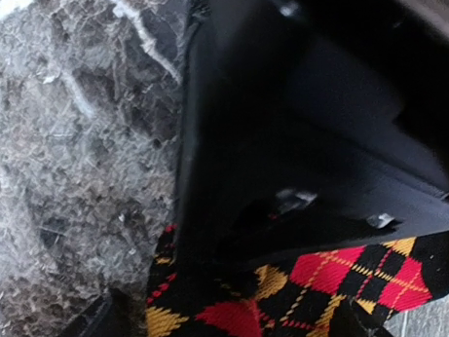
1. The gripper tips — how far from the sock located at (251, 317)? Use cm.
1.1 cm, roughly.
